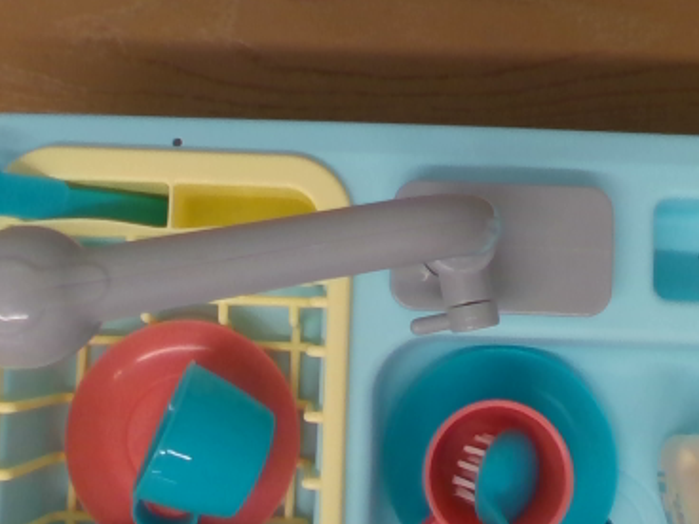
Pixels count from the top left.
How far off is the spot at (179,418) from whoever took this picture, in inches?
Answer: 17.6 in
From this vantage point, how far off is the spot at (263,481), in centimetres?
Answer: 47.9 cm
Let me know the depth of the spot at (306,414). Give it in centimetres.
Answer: 44.2 cm
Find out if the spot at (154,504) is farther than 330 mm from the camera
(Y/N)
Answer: Y
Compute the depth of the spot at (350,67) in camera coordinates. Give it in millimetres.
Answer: 554 mm
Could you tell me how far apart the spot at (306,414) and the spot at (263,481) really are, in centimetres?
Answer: 5.2 cm
